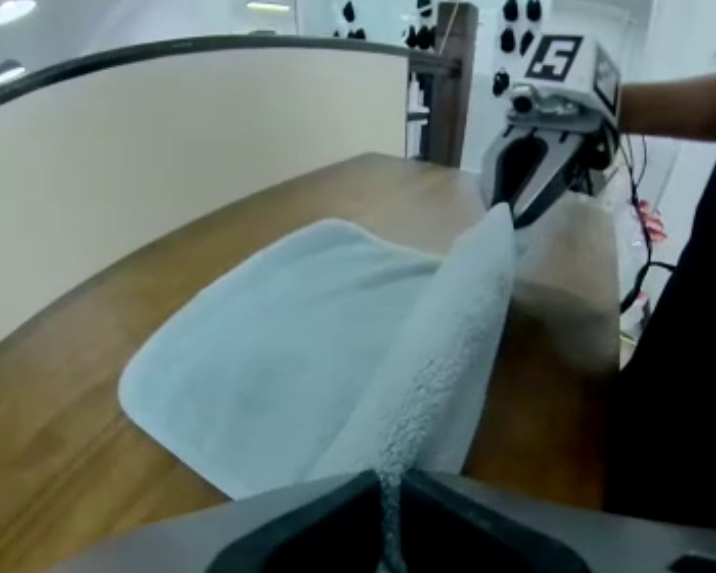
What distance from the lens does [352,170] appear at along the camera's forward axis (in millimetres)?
656

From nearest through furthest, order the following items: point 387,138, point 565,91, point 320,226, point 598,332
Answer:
point 565,91
point 598,332
point 320,226
point 387,138

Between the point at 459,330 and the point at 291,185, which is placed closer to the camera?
the point at 459,330

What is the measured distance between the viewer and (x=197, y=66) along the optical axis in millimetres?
400

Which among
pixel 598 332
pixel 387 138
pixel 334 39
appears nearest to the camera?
pixel 598 332

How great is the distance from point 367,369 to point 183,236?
376mm

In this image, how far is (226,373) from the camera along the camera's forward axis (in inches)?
9.12

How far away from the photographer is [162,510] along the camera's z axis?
14.8cm

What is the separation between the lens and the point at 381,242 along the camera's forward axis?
0.386 meters

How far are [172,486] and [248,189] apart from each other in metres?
0.505

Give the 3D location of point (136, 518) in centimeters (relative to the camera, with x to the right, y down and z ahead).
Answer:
(-14.6, 14.2, 14.2)

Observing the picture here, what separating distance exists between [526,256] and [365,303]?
22.9 cm

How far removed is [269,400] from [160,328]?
0.155m

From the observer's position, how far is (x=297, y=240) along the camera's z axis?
0.394m

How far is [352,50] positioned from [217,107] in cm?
36.8

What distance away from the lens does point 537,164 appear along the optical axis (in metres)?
0.255

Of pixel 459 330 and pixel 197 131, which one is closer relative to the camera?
pixel 459 330

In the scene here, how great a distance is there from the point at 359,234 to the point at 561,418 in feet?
1.016

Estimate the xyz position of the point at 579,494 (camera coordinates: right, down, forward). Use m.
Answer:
(0.139, 0.128, 0.139)

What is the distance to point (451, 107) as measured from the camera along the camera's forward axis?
126.5cm

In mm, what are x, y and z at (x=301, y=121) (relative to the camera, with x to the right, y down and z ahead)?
(-116, -336, 599)

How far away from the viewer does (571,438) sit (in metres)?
0.171

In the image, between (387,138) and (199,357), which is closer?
(199,357)
